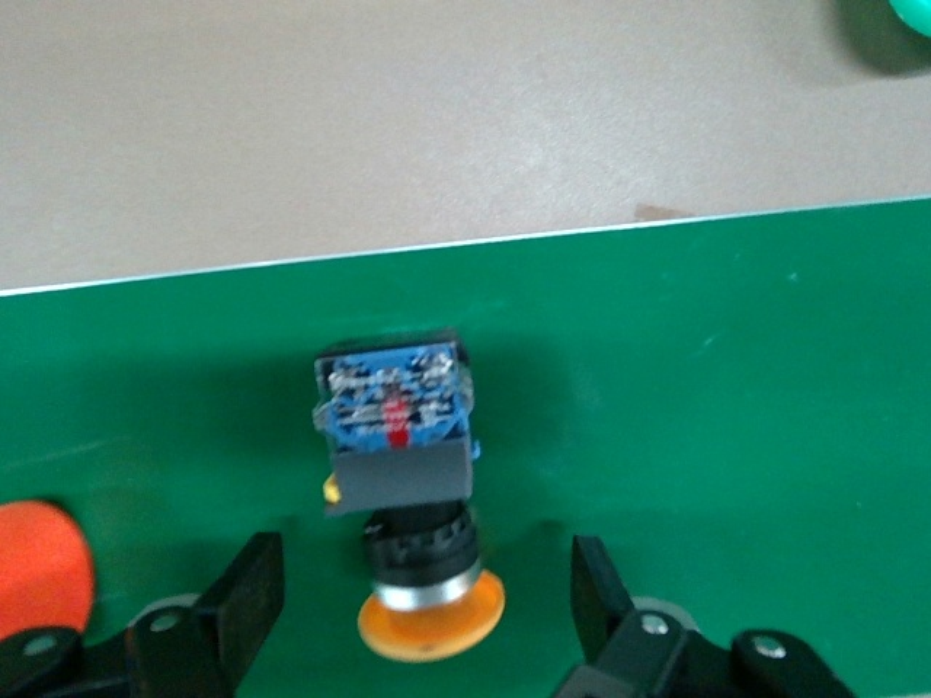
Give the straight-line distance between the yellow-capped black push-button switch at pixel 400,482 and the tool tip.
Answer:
4.1 cm away.
